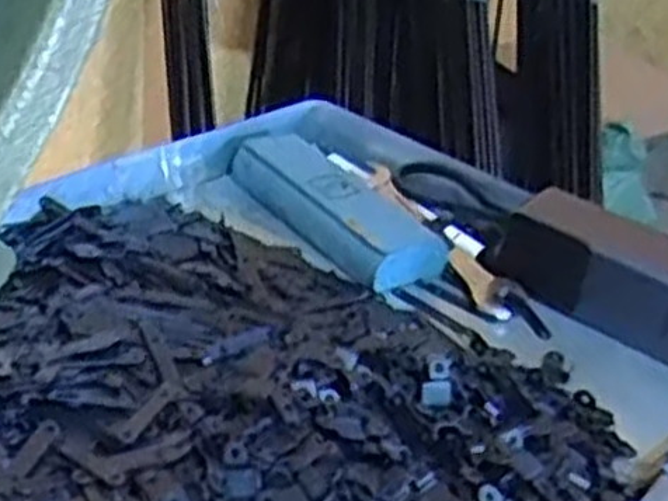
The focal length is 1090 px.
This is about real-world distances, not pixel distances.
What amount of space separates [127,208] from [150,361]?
0.17 meters

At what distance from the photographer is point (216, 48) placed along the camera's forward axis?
5.657ft

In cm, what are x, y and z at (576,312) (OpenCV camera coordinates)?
(14.3, 3.6, 67.1)

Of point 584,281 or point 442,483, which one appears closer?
point 442,483

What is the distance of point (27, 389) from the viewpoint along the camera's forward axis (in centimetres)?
48.9

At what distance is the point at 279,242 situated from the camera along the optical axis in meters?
0.69

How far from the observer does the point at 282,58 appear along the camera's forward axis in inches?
72.59

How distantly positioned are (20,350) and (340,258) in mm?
224

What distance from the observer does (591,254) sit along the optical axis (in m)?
0.64

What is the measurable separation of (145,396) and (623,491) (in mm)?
227

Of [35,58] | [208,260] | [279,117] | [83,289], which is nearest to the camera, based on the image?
[35,58]

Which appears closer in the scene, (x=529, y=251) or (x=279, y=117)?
(x=529, y=251)

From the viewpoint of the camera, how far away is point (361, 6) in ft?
5.44

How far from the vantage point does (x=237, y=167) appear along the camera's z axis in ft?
2.45

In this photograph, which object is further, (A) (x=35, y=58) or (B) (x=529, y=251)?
(B) (x=529, y=251)

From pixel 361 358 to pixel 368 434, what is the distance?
6.7cm

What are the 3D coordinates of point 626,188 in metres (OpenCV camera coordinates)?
(0.493, -0.108, 1.904)

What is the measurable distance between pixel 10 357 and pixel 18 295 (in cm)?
6.1

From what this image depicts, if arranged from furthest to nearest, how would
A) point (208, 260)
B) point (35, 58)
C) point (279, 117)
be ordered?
1. point (279, 117)
2. point (208, 260)
3. point (35, 58)

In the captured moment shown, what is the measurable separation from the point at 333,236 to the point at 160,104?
1046 mm

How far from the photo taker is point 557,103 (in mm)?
1786

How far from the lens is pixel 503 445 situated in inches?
21.06

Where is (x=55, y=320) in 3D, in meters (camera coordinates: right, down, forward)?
(-0.141, 0.036, 0.545)
